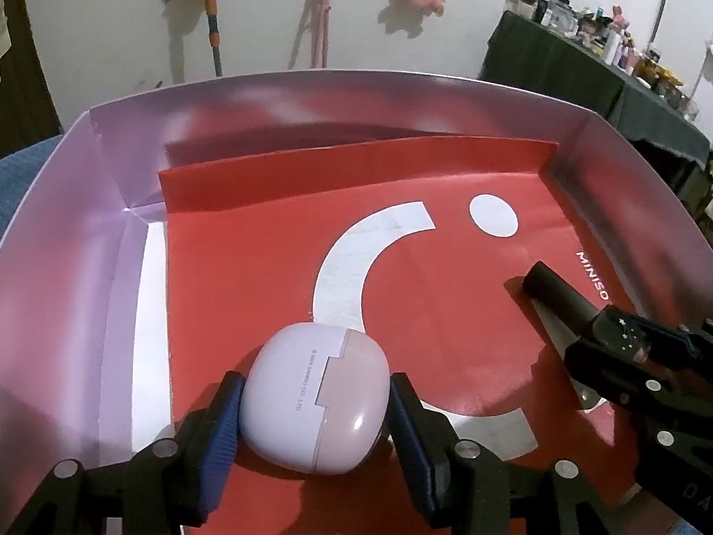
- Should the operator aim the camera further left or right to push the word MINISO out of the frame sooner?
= left
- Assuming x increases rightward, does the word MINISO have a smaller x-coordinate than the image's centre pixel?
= no
